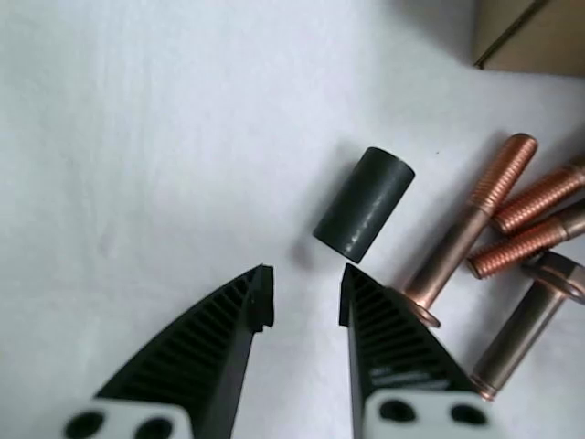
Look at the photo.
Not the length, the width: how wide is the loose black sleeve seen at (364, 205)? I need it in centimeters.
roughly 1.8 centimeters

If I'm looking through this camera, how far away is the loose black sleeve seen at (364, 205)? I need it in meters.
It's roughly 0.130 meters from the lens.

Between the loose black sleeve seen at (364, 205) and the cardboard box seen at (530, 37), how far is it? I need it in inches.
I get 2.6 inches.

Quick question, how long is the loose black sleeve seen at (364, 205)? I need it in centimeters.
Around 3.5 centimeters long.

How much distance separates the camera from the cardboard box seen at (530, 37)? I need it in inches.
Approximately 4.6 inches.

